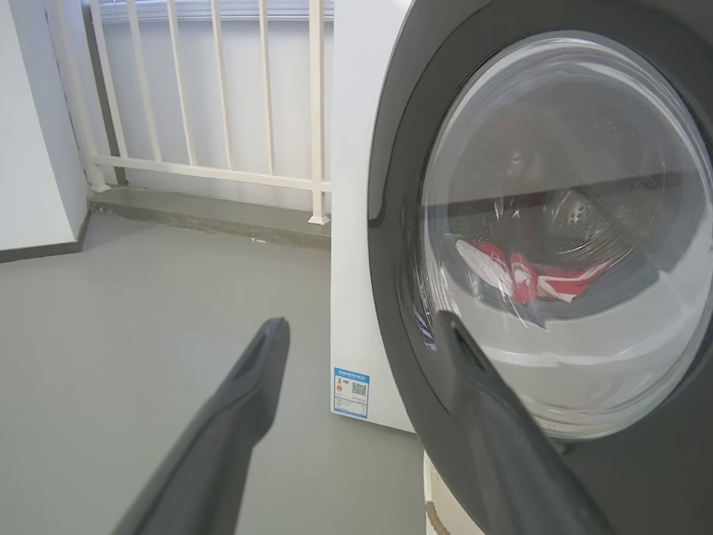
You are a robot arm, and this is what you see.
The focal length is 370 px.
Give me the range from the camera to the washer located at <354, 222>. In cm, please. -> 47 centimeters
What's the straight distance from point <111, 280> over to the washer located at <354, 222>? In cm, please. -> 95 centimeters
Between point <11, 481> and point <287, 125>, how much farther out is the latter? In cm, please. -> 68 centimeters
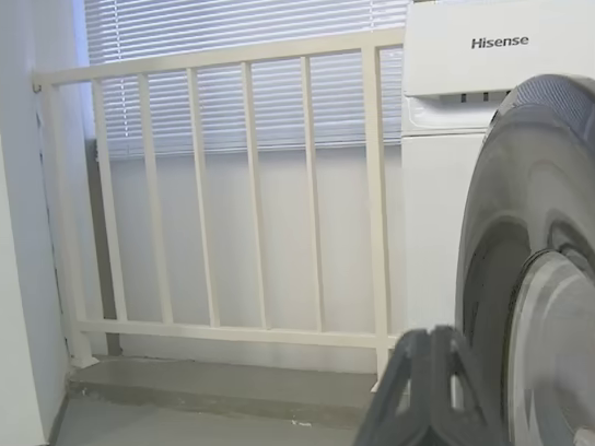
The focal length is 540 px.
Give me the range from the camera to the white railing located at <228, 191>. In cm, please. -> 151 centimeters
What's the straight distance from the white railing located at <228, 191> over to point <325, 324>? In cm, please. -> 43 centimeters
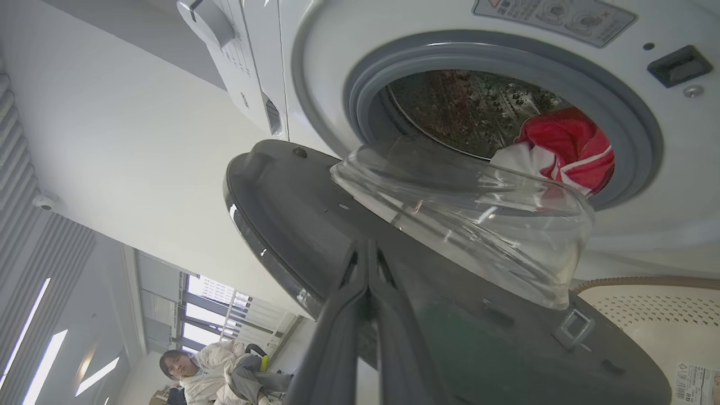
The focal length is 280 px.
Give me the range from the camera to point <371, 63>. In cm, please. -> 22 centimeters
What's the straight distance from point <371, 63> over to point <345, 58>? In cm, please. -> 2 centimeters
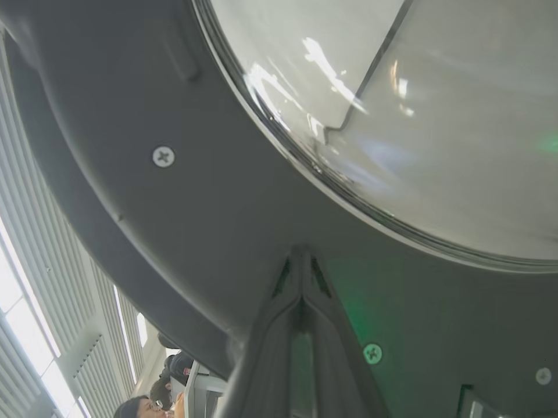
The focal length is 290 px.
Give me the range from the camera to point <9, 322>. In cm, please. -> 187 centimeters
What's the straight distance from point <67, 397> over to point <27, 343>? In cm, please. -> 77 centimeters
